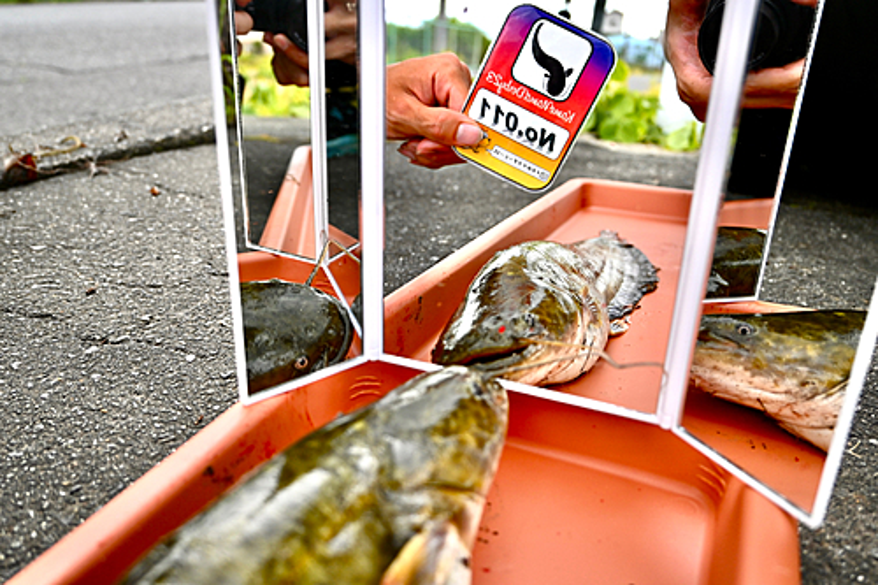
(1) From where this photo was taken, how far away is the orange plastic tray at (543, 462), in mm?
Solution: 414 mm
